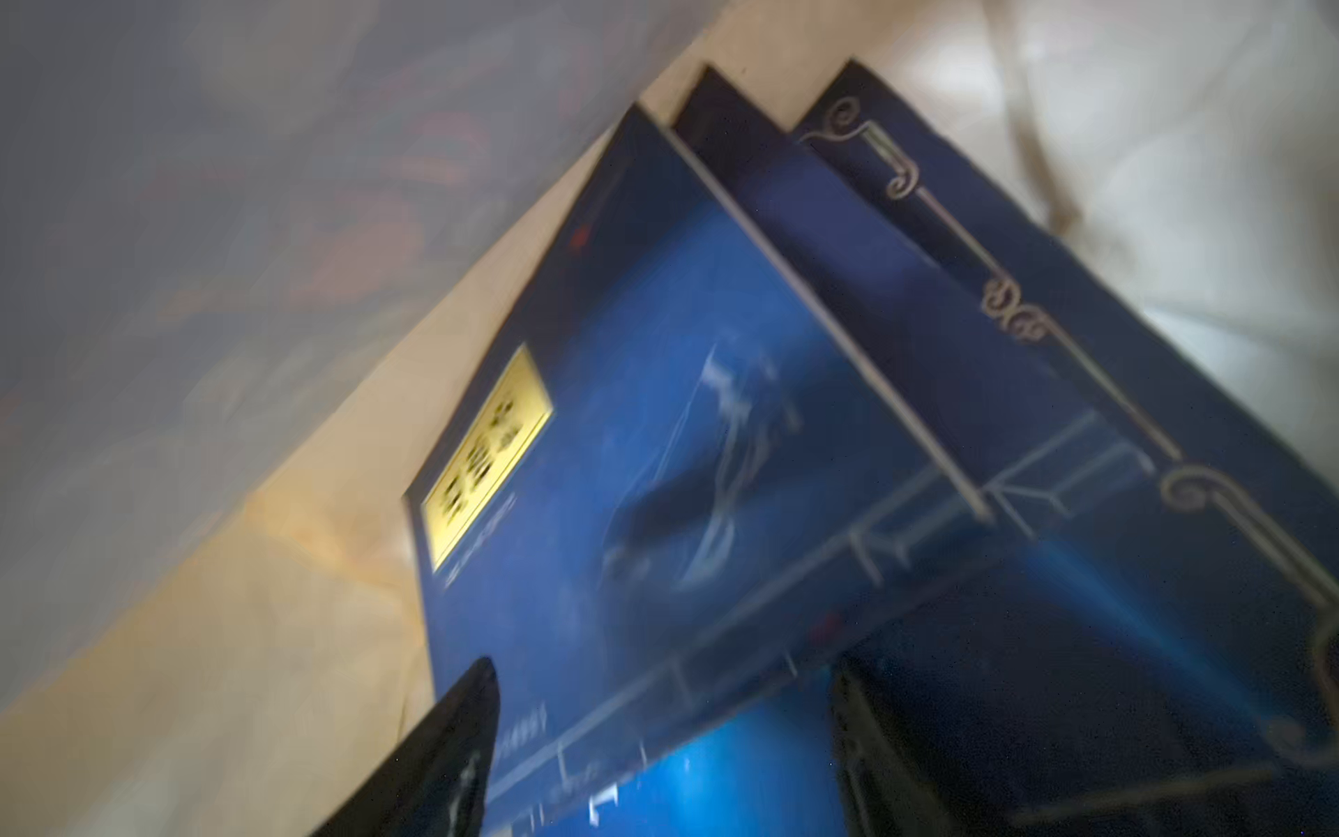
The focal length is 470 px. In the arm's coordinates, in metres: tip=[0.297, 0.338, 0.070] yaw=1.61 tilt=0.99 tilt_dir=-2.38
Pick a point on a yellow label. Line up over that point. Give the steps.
Yellow label: pixel (509, 423)
Spot straight below the gripper: (701, 670)
Offset right in the image ≈ -0.083 m
Offset up in the image ≈ 0.061 m
Image right, in the arm's axes = (cos(yaw), sin(yaw)) = (cos(1.61), sin(1.61)) = (-0.039, 0.999)
Image up, in the arm's axes = (-sin(yaw), cos(yaw)) = (-0.999, -0.039)
Move = offset right × image right + offset up × image up = -0.083 × (-0.039, 0.999) + 0.061 × (-0.999, -0.039) = (-0.058, -0.085) m
Goal = tip + move = (0.297, 0.338) + (-0.058, -0.085) = (0.239, 0.253) m
Length of the move = √((-0.058)² + (-0.085)²) = 0.103 m
Lined up to begin with (within 0.02 m)? 0.103 ≥ 0.02, so no
